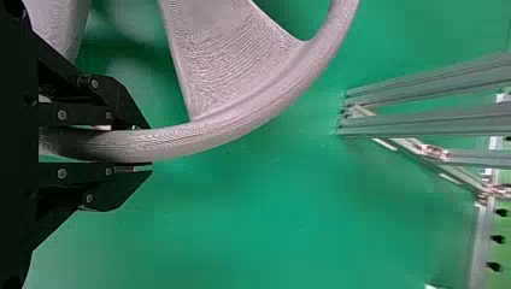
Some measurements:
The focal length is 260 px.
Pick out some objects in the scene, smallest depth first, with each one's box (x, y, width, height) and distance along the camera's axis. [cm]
1. aluminum profile frame: [339, 102, 172, 35], 19.2 cm
2. aluminum profile frame: [345, 53, 166, 54], 19.9 cm

